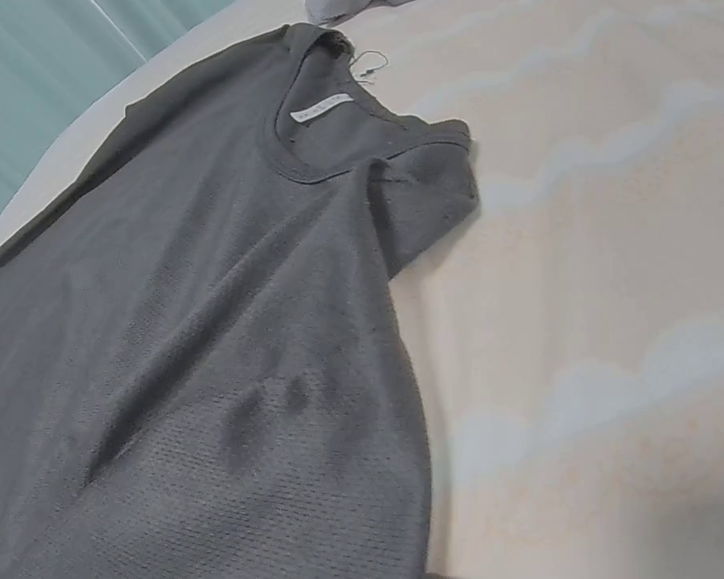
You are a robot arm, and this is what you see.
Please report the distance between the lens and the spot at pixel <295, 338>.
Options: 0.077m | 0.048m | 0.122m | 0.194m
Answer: 0.122m
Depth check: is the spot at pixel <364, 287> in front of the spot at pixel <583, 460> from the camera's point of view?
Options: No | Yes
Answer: No
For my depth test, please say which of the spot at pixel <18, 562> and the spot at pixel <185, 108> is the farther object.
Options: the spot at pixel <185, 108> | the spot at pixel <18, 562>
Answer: the spot at pixel <185, 108>
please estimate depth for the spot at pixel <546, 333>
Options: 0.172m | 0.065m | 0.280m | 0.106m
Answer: 0.106m
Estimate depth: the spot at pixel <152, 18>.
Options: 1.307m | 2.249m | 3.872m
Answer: 1.307m
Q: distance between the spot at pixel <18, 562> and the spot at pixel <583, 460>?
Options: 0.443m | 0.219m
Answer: 0.219m
